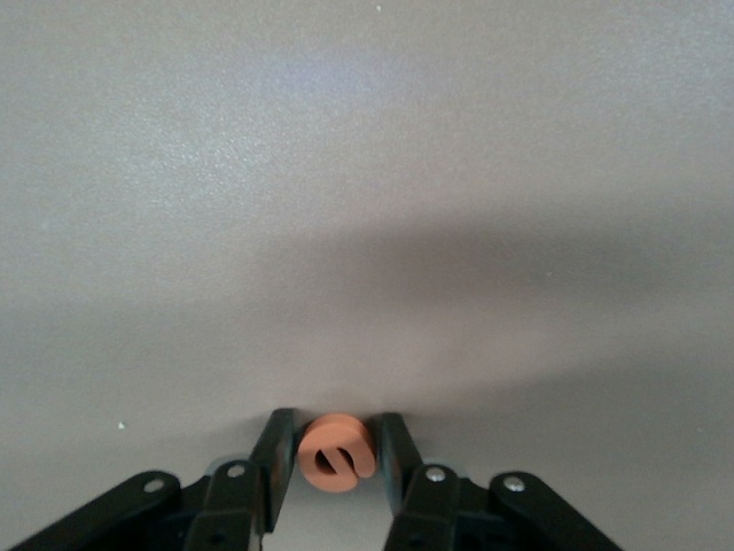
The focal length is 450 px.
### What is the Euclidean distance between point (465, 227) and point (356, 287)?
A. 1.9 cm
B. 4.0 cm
B

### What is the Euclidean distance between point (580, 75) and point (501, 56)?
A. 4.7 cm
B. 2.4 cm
B

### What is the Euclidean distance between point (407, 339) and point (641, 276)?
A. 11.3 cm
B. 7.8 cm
B

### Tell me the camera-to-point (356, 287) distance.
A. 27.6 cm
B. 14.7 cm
B

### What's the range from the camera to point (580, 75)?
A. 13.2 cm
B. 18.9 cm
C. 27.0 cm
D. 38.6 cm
A

